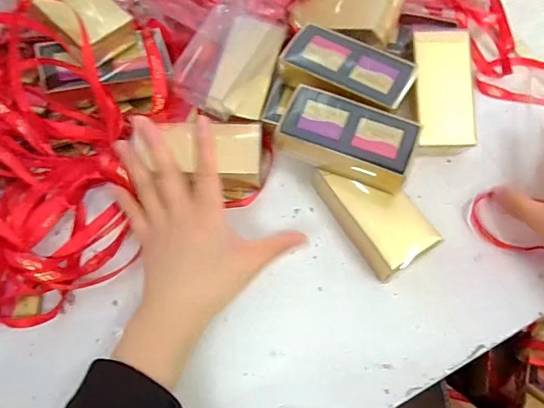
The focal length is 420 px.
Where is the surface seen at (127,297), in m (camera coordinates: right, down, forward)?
(-0.124, 0.081, 0.372)

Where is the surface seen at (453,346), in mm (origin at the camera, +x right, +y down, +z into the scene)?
(152, 119, 345)

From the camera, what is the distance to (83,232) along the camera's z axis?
1.294 feet

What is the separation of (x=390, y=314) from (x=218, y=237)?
160 mm

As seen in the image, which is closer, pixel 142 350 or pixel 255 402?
pixel 142 350

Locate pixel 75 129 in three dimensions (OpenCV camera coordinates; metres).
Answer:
(-0.186, -0.070, 0.415)

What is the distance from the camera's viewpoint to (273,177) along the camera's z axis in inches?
16.36

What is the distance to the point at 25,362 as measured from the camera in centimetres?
34.9

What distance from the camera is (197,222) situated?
12.80 inches

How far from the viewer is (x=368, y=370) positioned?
0.339 m

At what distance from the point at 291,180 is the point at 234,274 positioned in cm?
12.4

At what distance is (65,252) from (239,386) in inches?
7.62

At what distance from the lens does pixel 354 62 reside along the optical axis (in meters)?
0.389

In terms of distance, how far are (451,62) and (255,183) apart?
0.729 feet

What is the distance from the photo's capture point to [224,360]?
339mm

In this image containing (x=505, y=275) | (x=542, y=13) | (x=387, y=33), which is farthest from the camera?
(x=542, y=13)

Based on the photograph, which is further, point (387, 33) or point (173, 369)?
point (387, 33)

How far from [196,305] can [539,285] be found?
297mm

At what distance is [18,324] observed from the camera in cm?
35.9

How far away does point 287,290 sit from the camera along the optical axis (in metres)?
0.370

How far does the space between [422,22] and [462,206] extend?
21.7 cm

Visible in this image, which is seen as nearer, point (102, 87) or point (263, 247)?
point (263, 247)

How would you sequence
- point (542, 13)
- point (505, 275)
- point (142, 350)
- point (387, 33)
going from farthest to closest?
point (542, 13) → point (387, 33) → point (505, 275) → point (142, 350)
